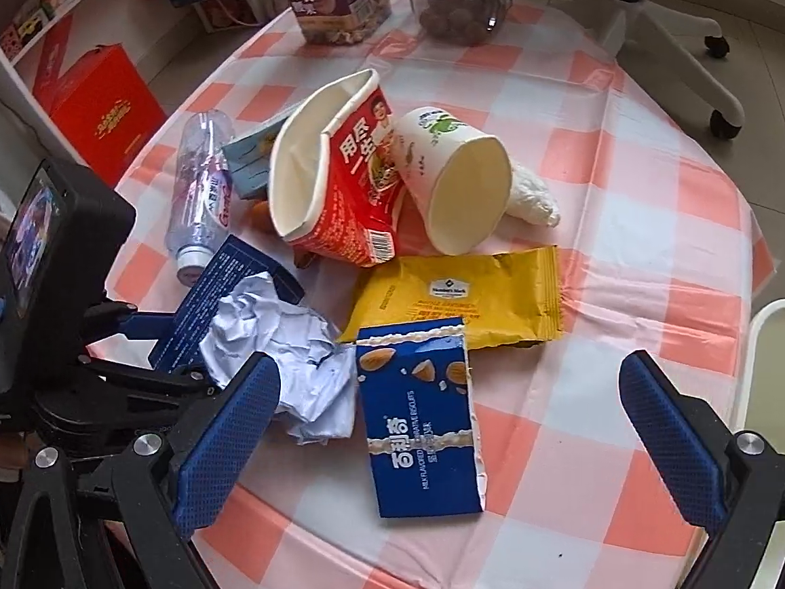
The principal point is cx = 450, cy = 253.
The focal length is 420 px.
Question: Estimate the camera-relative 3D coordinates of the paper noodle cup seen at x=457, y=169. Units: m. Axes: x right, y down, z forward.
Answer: [0.003, -0.040, 0.229]

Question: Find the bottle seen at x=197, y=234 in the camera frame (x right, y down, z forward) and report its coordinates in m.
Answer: [-0.186, -0.005, 0.267]

